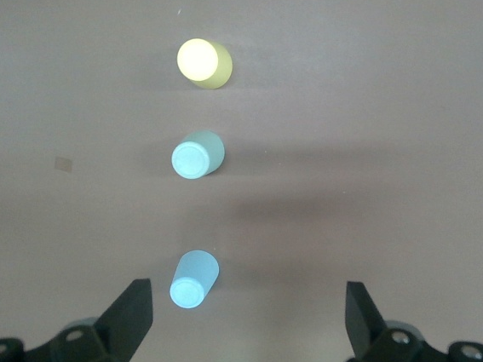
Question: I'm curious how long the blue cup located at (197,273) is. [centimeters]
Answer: Roughly 10.0 cm at its longest.

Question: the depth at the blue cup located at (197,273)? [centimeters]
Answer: The blue cup located at (197,273) sits about 54.1 cm away.

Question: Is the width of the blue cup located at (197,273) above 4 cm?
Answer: Yes

